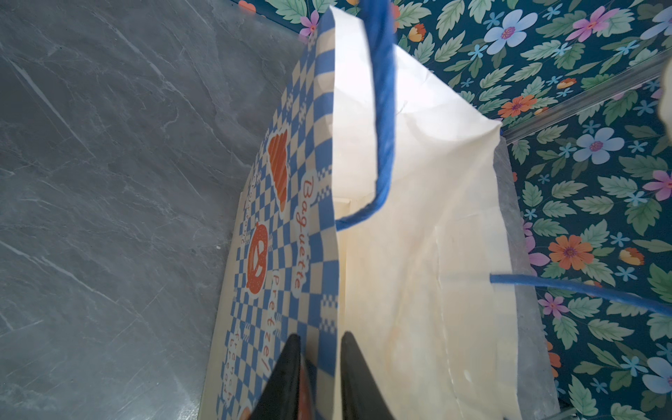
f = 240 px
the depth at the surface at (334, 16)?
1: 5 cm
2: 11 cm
2
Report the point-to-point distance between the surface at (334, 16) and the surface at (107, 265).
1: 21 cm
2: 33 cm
2
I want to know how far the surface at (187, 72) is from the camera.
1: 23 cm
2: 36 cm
2
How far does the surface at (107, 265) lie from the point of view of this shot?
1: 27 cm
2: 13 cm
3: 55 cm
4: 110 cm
1
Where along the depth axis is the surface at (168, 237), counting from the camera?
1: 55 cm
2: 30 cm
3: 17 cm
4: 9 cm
2
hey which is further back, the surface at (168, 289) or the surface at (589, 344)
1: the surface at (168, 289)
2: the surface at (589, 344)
2
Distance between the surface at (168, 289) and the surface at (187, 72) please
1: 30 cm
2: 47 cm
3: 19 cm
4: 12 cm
1
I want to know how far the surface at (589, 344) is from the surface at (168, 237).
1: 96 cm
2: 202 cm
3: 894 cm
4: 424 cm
1
